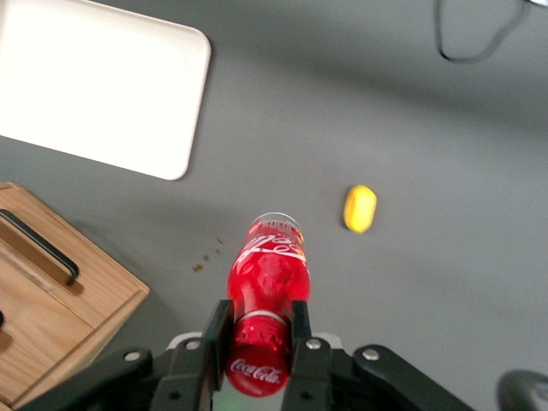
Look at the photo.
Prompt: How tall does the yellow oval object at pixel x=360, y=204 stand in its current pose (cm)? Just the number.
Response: 4.5

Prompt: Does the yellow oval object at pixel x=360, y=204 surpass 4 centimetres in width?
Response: yes

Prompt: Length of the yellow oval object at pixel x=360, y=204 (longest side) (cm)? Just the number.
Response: 8.2

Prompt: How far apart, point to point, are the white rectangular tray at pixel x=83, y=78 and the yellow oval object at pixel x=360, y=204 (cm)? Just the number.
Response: 54.5

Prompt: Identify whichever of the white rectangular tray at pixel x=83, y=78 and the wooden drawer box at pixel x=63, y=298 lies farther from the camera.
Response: white rectangular tray

